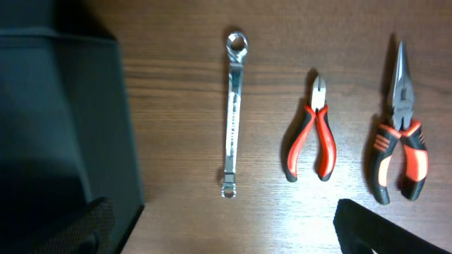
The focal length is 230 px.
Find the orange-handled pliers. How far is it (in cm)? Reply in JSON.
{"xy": [316, 113], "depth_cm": 21.9}
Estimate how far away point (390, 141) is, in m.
0.218
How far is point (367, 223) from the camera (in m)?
0.074
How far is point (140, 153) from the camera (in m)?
0.245
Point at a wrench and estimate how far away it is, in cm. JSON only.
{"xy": [237, 55], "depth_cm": 20.4}
